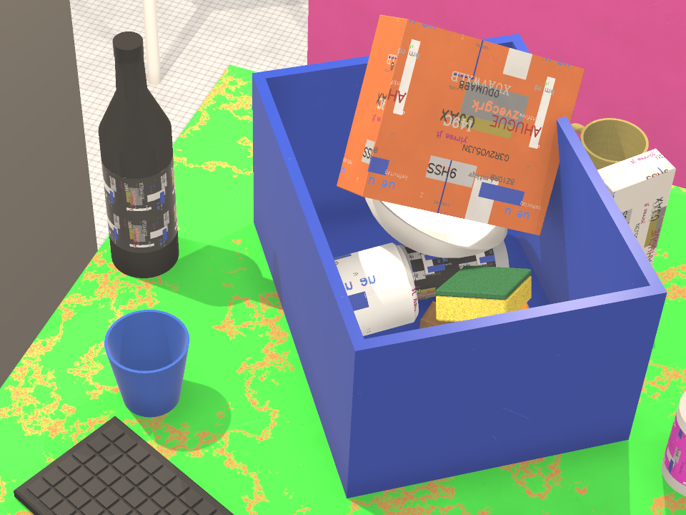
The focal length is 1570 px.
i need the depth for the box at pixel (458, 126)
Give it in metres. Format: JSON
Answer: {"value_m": 1.57}
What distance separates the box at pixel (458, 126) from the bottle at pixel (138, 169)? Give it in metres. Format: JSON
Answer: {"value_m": 0.34}
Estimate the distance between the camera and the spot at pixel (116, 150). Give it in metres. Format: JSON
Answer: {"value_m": 1.61}
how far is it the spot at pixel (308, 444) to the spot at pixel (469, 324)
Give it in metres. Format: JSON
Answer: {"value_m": 0.26}
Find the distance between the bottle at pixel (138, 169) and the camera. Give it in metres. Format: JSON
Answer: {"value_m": 1.63}
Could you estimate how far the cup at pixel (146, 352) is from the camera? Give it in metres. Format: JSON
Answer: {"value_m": 1.62}
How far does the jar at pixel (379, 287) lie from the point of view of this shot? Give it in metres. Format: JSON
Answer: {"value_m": 1.59}
